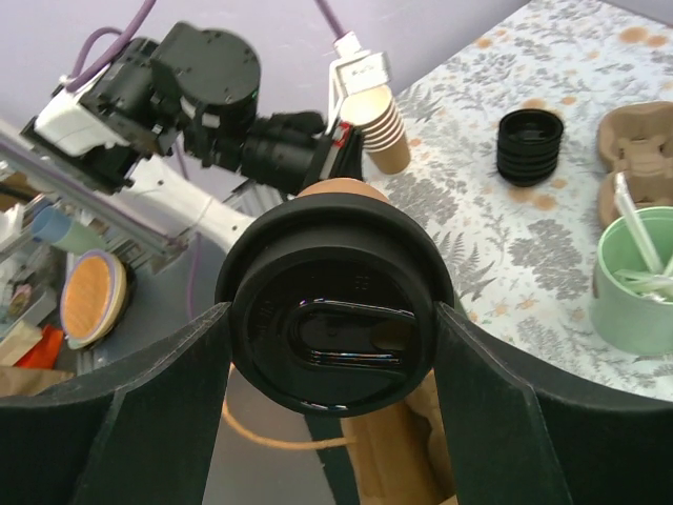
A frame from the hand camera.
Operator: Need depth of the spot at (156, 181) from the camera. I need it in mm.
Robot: 556 millimetres
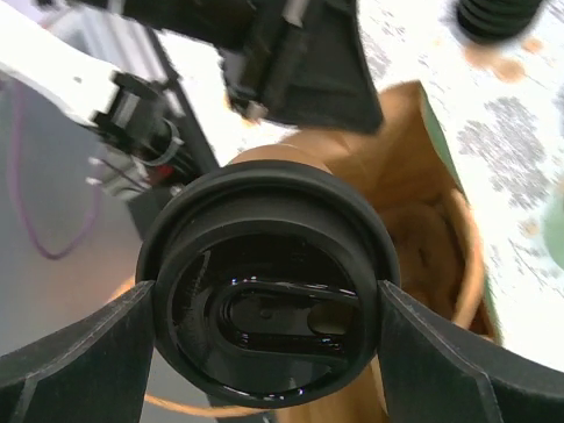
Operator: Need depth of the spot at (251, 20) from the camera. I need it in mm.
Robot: 197 millimetres
